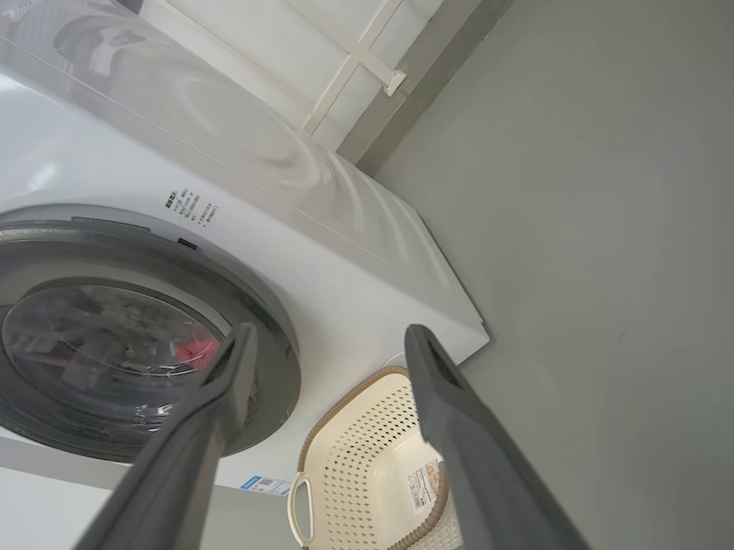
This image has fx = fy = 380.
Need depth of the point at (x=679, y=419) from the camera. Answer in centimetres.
40.1 cm

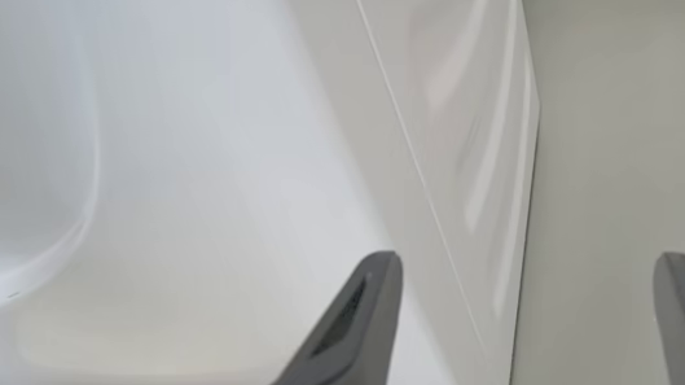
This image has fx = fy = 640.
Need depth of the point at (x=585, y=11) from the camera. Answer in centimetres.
89.9 cm

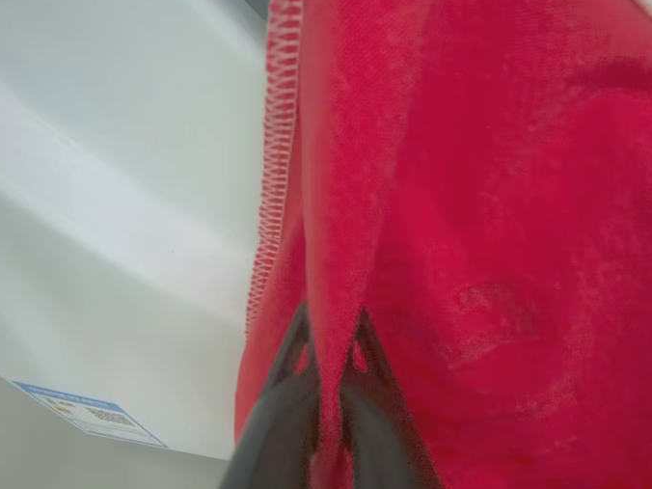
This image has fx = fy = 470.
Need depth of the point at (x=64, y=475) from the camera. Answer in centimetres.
35.4 cm

